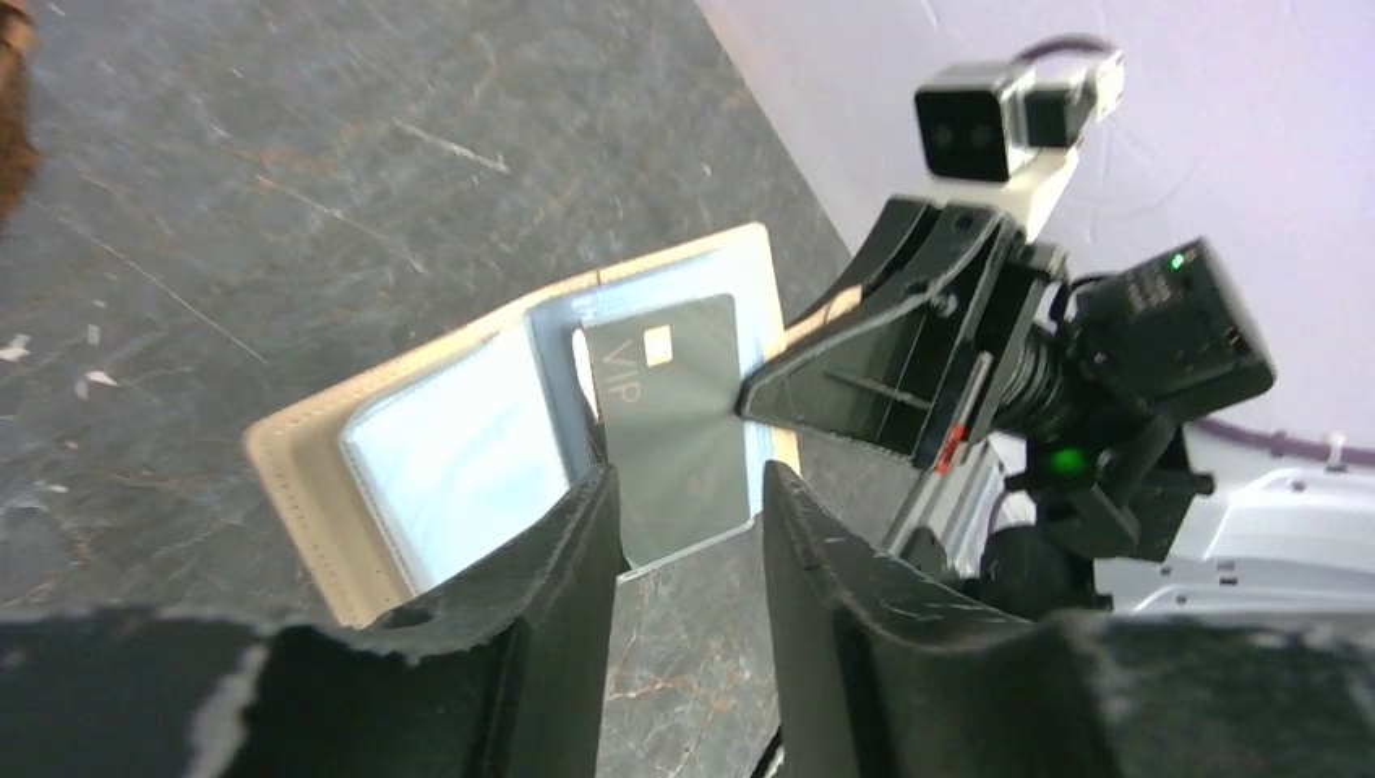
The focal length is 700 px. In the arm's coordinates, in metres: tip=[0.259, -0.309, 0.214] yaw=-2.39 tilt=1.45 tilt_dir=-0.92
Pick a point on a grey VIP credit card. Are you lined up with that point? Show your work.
Grey VIP credit card: at (665, 352)
Going straight down, the gripper lands at: (368, 634)
Offset right in the picture ≈ 0.018 m
Offset up in the picture ≈ 0.057 m
Picture right, in the arm's axes = (cos(yaw), sin(yaw)) = (cos(-2.39), sin(-2.39)) = (-0.731, -0.683)
Picture up, in the arm's axes = (-sin(yaw), cos(yaw)) = (0.683, -0.731)
Move = offset right * picture right + offset up * picture up = 0.018 * (-0.731, -0.683) + 0.057 * (0.683, -0.731) = (0.026, -0.054) m
Goal = tip + move = (0.259, -0.309) + (0.026, -0.054) = (0.285, -0.363) m
Length of the move = sqrt(0.026^2 + (-0.054)^2) = 0.060 m
Lined up (within 0.02 m)? 0.060 >= 0.02, so no
